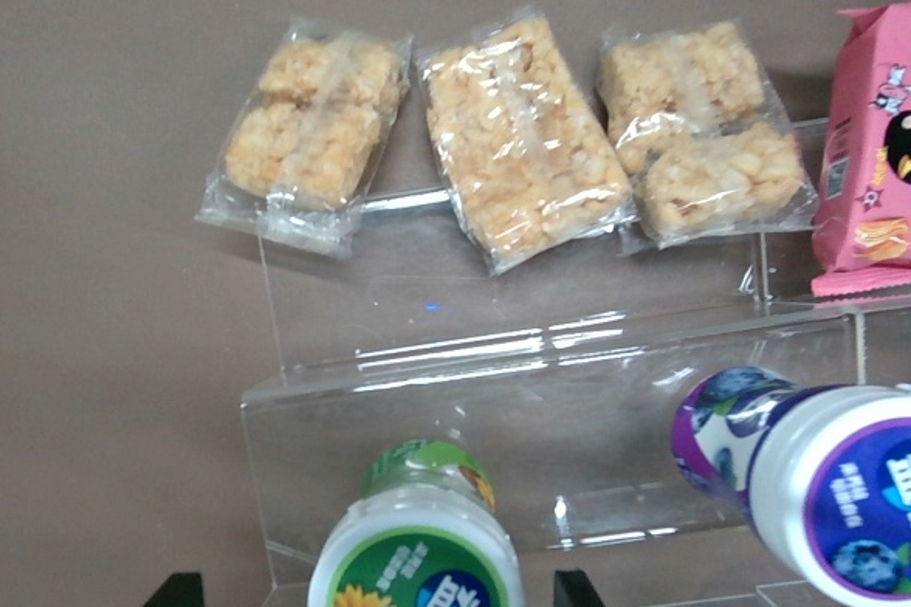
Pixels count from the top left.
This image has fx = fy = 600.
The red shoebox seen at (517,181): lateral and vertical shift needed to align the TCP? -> no red shoebox in view
